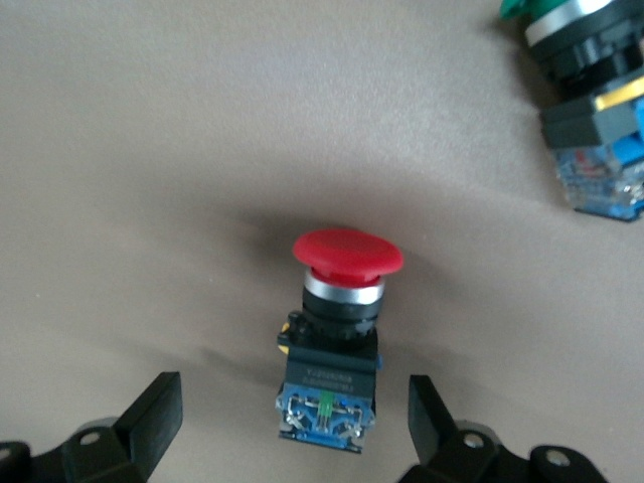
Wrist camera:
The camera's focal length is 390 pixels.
<question>Let me know whether the red button exceeds 0.07 metres in width.</question>
<answer>No.</answer>
<question>Report the depth value at the red button. Measure in meters. A rough figure will do. Digits only.</question>
<answer>0.13</answer>
